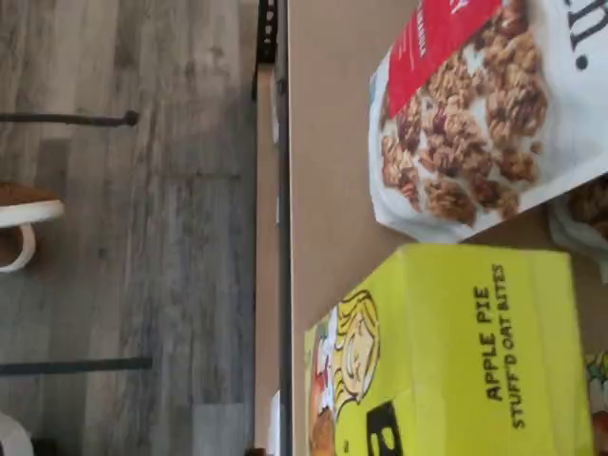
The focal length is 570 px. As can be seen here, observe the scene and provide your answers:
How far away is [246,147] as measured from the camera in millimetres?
1139

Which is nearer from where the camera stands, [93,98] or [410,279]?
[410,279]

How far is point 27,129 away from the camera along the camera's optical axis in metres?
1.093

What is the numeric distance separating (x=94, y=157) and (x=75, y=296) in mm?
271

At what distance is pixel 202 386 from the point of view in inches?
38.51

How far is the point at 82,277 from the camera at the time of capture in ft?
3.322

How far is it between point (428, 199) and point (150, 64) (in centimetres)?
103.5

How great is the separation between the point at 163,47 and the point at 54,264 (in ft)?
1.629

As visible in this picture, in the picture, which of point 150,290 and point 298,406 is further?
point 150,290

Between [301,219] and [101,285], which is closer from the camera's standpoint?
[301,219]

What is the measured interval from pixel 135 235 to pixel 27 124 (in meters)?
0.306

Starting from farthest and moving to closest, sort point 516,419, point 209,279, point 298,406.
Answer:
point 209,279, point 298,406, point 516,419

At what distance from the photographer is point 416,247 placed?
0.152 m

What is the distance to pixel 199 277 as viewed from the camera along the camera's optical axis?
103.9 cm

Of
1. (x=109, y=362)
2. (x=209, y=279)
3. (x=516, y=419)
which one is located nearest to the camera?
(x=516, y=419)

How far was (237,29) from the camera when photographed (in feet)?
4.039

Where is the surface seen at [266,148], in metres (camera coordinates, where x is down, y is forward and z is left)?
(-0.166, 1.061, 0.085)

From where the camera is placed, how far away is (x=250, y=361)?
100.2cm

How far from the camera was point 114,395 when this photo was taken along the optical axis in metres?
0.955

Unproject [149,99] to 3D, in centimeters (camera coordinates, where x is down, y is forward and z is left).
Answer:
(-27.7, 114.8, 32.4)

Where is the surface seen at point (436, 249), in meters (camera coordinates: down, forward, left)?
(0.003, 0.152, -0.033)

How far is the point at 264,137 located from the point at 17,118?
18.68 inches

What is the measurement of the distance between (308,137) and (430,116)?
0.313 feet
